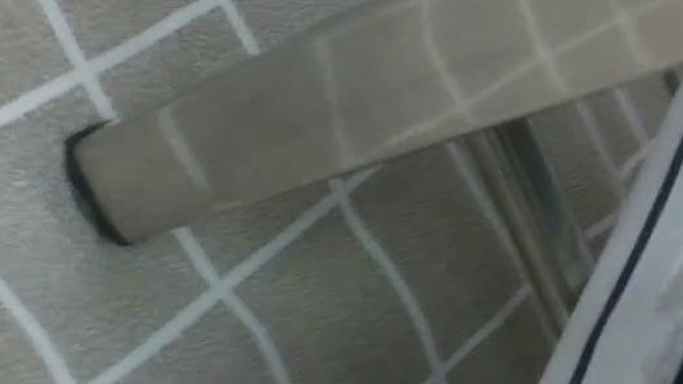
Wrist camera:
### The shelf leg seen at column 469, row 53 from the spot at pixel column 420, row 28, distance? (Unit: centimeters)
0.7 centimeters

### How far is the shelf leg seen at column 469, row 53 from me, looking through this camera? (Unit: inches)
5.5 inches

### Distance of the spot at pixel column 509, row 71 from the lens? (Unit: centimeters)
13.8 centimeters

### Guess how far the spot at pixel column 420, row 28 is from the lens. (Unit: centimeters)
14.4 centimeters

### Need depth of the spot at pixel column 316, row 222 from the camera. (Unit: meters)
0.247 meters

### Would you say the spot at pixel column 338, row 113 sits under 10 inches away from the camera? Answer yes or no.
yes

